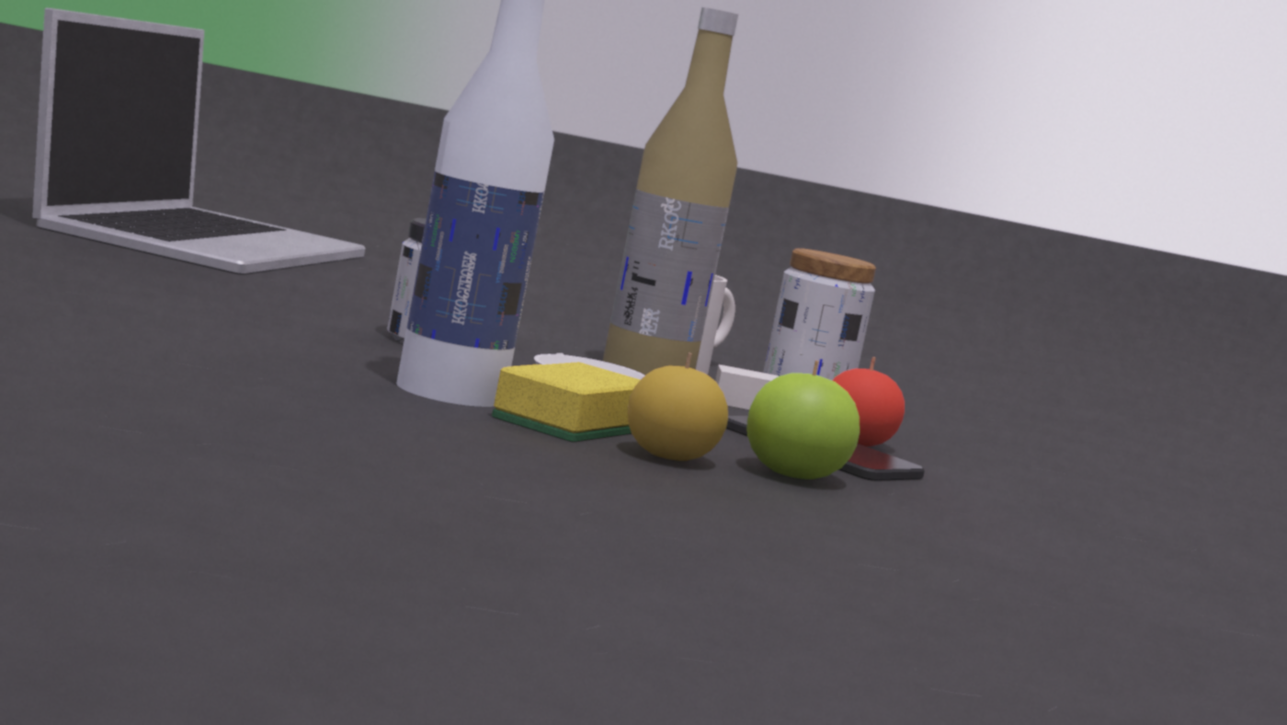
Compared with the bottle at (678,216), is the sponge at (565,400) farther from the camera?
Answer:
no
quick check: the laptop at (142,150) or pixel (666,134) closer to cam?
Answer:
pixel (666,134)
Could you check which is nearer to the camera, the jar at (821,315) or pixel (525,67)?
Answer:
pixel (525,67)
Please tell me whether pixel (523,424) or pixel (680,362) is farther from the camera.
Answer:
pixel (680,362)
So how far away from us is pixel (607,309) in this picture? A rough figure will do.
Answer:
1.9 m
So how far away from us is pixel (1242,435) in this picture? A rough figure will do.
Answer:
2.0 m
